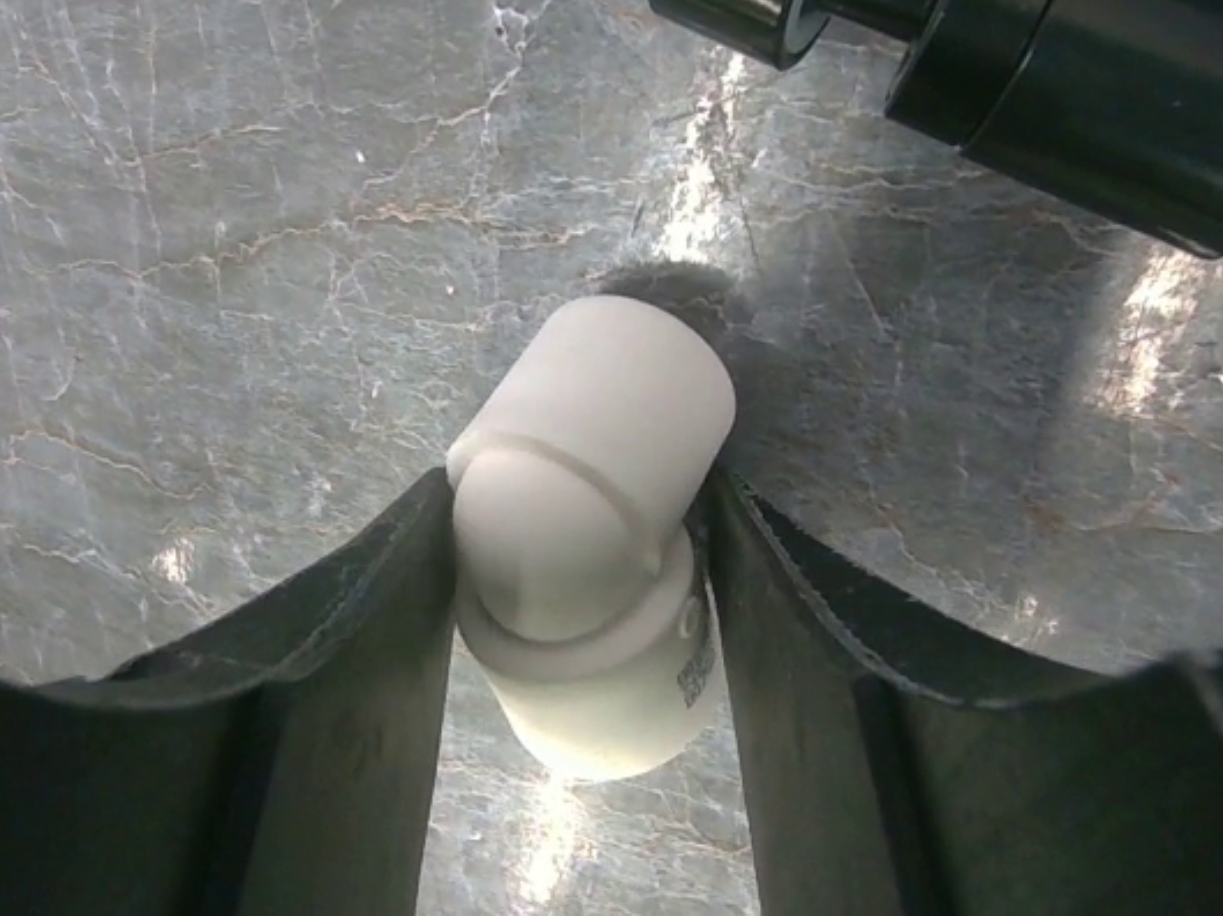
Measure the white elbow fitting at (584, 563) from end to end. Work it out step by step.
Physical span ≈ 7.2 cm
Opposite edges: (574, 775), (598, 297)
Span in pixels = √((598 - 574)² + (775 - 297)²) = 479 px
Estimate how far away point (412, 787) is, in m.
0.110
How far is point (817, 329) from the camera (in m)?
0.138
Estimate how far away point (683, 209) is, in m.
0.142
